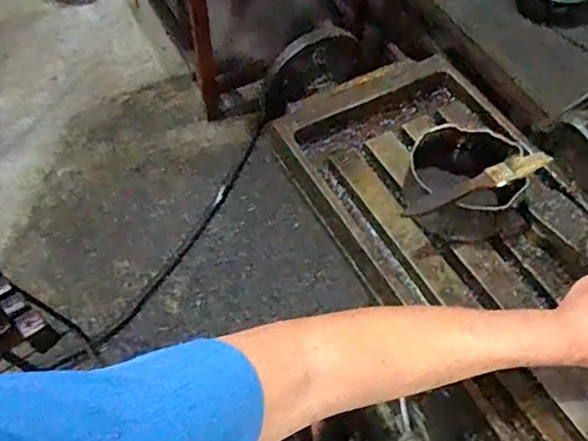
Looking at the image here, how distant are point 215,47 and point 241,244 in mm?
785

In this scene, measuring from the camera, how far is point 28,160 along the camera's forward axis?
1.645 metres

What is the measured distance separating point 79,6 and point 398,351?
83.06 inches

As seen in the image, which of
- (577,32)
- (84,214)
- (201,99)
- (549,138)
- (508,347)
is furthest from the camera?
(201,99)

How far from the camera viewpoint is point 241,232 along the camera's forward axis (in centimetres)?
158.7

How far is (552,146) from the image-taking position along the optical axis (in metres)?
0.648

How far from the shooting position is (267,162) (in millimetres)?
1627

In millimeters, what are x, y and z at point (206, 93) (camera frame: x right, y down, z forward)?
(-286, -417, 1853)

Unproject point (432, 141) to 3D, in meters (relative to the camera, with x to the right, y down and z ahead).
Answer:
(0.142, -0.081, 0.579)

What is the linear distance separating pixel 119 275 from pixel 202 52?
847 millimetres

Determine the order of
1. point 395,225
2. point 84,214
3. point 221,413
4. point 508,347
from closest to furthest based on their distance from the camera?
point 221,413 < point 508,347 < point 395,225 < point 84,214

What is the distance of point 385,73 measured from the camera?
2.248ft

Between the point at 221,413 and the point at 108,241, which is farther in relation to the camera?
the point at 108,241

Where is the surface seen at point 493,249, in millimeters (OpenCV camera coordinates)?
(201, 29, 567)

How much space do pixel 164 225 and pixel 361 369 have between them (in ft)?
4.347

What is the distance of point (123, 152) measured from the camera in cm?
176.2

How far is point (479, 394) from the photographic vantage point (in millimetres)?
494

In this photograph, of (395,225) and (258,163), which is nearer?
(395,225)

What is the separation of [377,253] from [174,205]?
3.871 feet

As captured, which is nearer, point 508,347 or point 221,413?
point 221,413

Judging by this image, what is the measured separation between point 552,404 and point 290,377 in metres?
0.249

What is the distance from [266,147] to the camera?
5.325 ft

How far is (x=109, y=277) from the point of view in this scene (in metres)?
1.515
